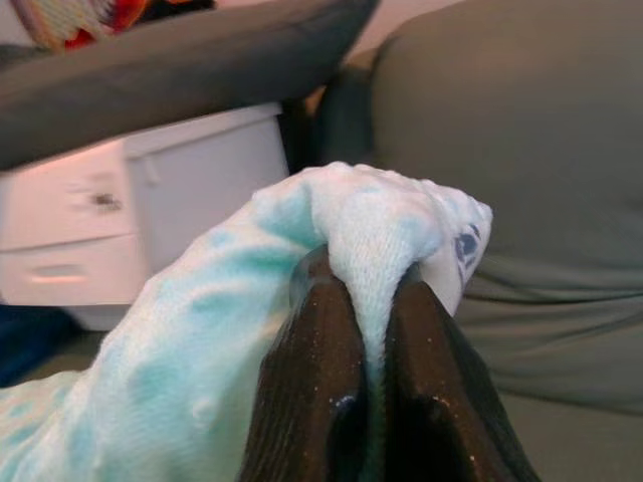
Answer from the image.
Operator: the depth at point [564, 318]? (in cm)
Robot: Around 58.3 centimeters.
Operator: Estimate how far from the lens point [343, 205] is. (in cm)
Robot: Around 9.6 centimeters.
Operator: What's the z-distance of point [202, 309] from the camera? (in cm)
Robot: Around 9.3 centimeters.
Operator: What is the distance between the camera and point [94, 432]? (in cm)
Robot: Around 8.5 centimeters.
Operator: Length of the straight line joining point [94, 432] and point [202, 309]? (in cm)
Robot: Around 3.3 centimeters.
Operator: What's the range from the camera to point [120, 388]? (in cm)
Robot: Around 8.3 centimeters.
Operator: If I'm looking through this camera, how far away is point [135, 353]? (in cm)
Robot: Around 8.6 centimeters.
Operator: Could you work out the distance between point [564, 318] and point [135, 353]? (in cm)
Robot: Around 64.0 centimeters.
